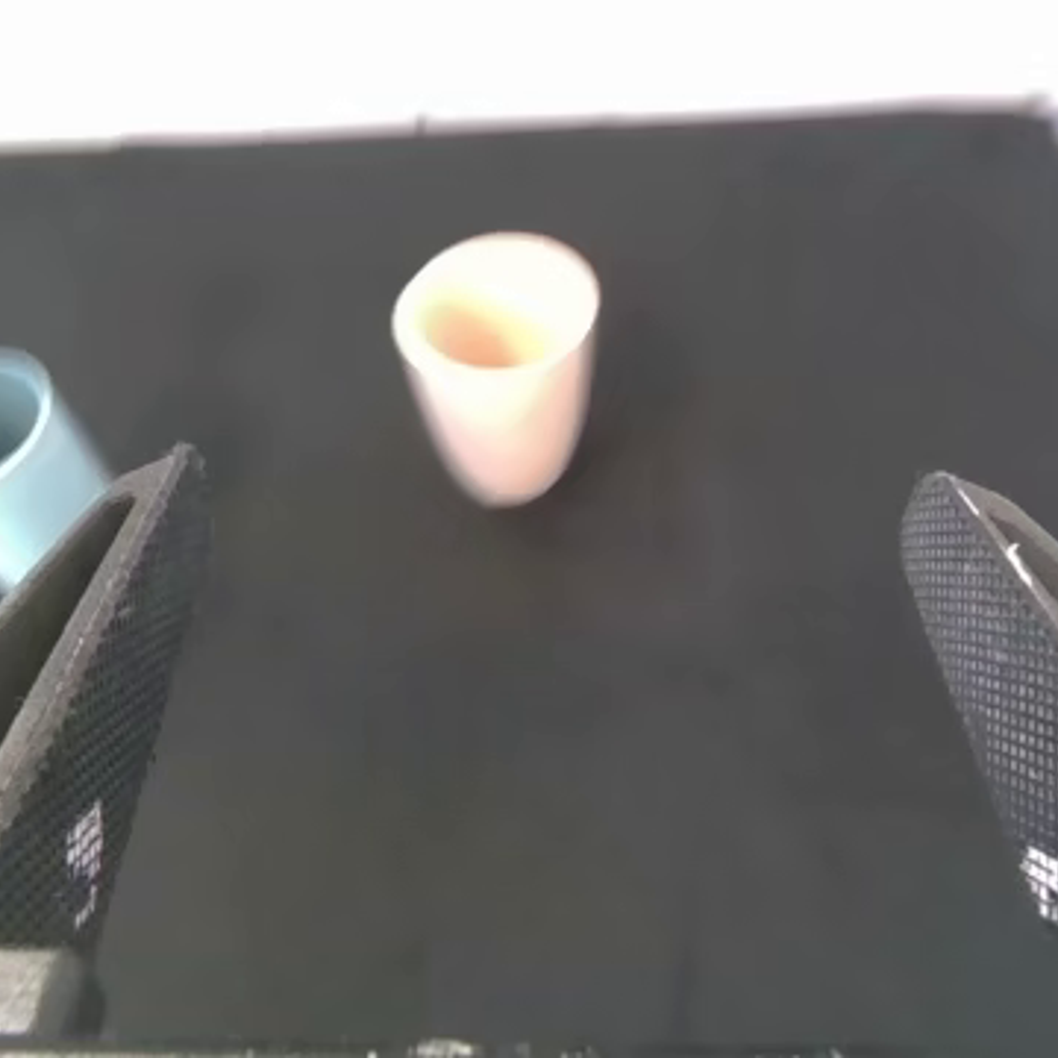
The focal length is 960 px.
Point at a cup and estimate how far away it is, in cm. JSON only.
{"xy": [501, 304], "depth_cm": 42.5}
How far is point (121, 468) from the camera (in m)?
0.491
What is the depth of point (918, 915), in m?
0.353
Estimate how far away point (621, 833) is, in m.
0.378
